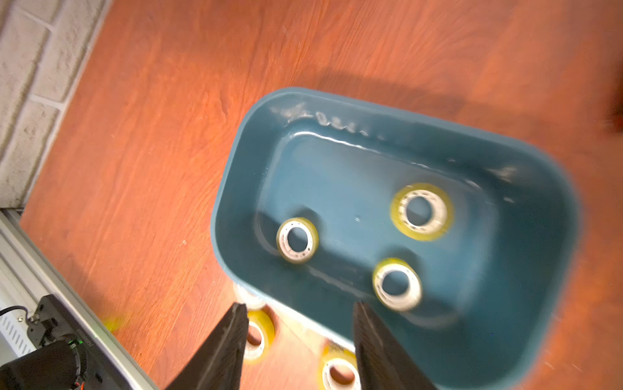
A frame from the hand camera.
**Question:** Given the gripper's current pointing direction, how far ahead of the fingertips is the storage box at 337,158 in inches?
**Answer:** 6

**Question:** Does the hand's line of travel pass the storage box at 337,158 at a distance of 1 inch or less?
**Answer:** no

